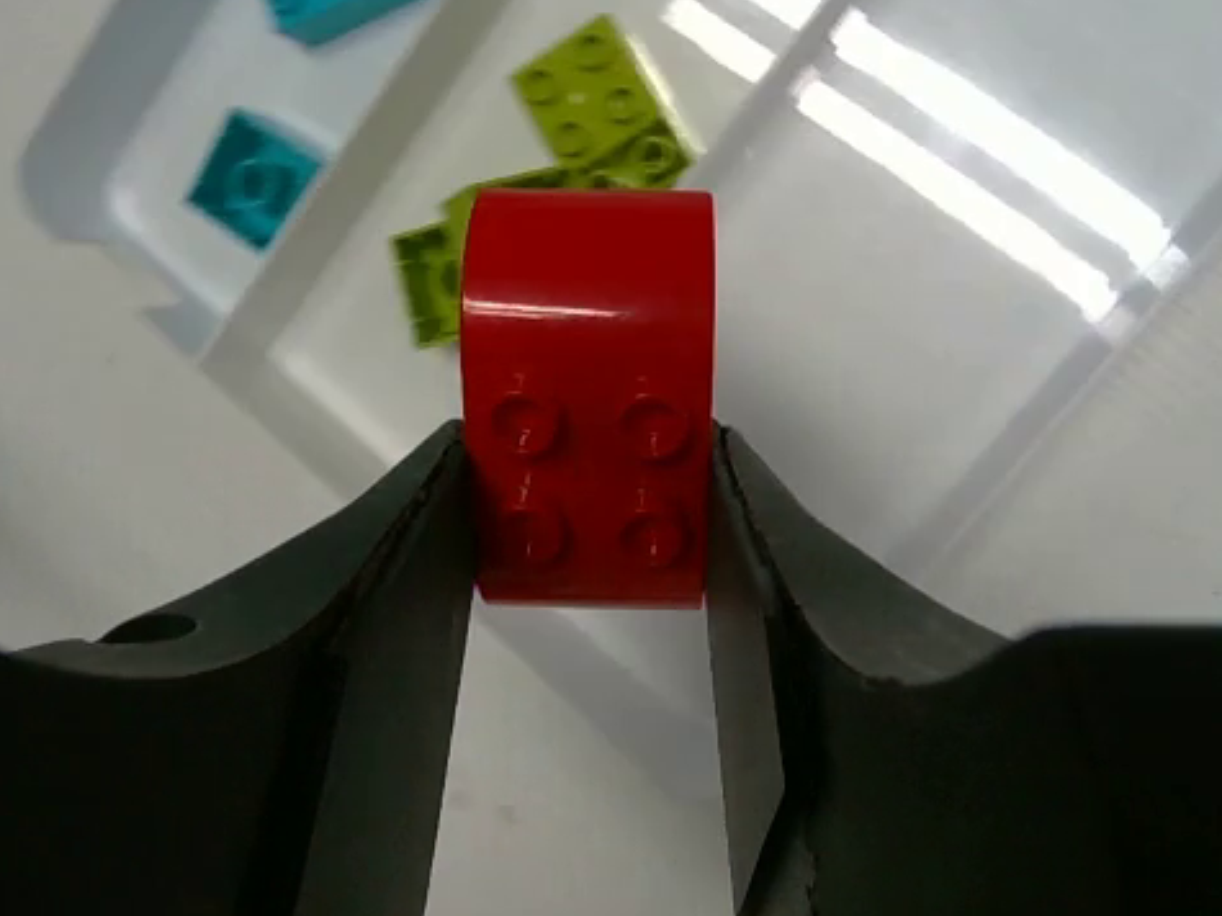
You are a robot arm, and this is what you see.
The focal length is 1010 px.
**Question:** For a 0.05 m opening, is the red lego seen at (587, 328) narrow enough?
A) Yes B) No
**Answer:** A

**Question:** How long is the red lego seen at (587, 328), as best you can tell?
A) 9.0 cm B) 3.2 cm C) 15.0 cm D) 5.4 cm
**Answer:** D

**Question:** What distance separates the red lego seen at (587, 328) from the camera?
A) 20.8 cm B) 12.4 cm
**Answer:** B

